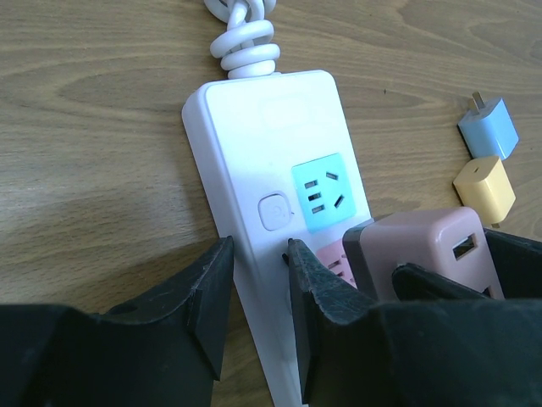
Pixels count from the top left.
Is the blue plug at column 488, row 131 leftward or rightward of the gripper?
It's right for the blue plug at column 488, row 131.
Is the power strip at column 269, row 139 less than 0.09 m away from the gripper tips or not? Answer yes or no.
Yes
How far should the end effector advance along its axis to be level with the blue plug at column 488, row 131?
13.8 cm from the fingertips.
